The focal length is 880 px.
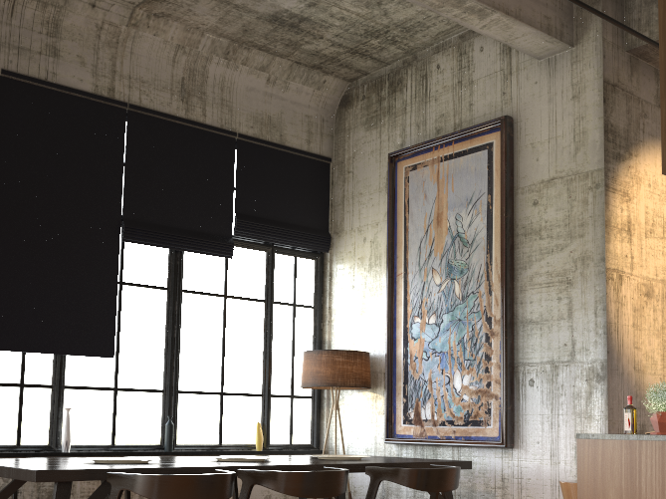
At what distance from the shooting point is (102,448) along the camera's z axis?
8.32 meters

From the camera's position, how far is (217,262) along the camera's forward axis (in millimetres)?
9459

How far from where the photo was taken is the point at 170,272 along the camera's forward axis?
29.8 ft

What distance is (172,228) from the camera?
9.07 meters

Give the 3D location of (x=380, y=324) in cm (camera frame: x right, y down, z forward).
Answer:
(52, 81, 950)

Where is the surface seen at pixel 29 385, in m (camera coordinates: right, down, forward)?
(-2.74, 1.23, 8.01)

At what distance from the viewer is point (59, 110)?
8517 millimetres

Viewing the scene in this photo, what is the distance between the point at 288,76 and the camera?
10111mm

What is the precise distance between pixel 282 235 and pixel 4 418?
3.53 m

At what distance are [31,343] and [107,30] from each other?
10.2 ft

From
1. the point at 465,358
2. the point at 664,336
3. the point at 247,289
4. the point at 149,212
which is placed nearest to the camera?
the point at 664,336

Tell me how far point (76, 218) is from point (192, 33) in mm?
2308

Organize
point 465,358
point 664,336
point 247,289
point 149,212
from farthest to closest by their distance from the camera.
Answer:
point 247,289
point 149,212
point 465,358
point 664,336

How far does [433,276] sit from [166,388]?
291cm

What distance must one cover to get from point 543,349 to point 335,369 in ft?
7.34

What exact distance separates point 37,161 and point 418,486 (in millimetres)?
4669

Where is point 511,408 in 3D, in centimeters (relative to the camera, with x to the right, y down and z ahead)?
(162, 144, 786)

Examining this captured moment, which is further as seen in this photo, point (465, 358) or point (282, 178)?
point (282, 178)

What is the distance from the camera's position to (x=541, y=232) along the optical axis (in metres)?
7.98

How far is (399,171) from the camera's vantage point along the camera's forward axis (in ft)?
31.2

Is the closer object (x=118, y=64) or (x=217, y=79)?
(x=118, y=64)

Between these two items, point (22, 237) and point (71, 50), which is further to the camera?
point (71, 50)

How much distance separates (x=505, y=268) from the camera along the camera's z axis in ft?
26.5
